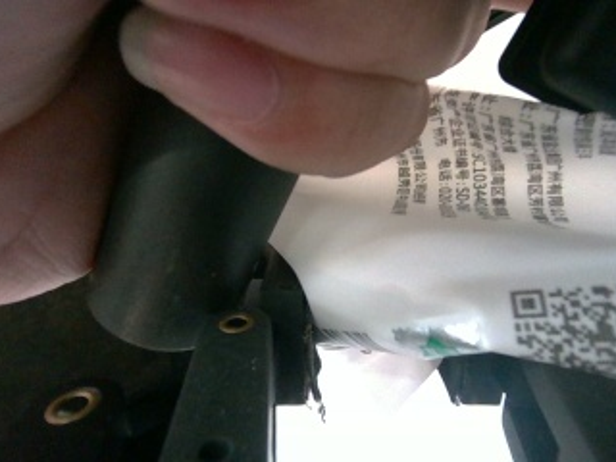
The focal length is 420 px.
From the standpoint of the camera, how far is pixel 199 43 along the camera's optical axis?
0.046m

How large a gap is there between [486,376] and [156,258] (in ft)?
0.220

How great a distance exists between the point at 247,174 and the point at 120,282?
3.8 centimetres

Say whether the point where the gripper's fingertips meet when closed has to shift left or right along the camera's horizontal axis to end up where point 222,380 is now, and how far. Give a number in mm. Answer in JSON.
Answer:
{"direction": "left", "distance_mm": 28}

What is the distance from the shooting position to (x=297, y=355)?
80mm

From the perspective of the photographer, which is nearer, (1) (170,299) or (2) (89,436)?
(2) (89,436)

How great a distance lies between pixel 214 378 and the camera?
63mm

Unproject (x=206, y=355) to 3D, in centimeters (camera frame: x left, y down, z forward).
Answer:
(1.6, 2.0, 6.7)

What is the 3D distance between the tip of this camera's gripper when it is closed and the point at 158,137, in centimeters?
6.2

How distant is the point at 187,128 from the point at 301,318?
0.040m

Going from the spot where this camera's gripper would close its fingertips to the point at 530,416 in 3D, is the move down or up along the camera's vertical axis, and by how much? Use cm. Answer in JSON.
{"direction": "down", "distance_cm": 2.4}

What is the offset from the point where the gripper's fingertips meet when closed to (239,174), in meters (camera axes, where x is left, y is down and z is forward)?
(0.028, -0.016, -0.036)

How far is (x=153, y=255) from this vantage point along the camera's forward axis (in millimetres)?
85

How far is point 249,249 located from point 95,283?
0.111 feet

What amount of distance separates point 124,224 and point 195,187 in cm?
1.7

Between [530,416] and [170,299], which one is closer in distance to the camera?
[530,416]

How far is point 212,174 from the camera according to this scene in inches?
2.89

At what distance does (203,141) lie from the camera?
0.069m

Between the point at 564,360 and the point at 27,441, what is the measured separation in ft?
0.246

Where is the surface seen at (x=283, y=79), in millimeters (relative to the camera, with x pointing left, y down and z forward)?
(3, -17, 47)

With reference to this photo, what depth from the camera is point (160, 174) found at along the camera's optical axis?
0.239 ft

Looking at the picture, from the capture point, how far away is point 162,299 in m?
0.091

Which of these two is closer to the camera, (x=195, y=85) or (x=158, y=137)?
(x=195, y=85)

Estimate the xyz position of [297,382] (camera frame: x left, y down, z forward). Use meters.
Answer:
(0.002, 0.029, 0.080)

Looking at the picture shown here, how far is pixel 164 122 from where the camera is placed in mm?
69
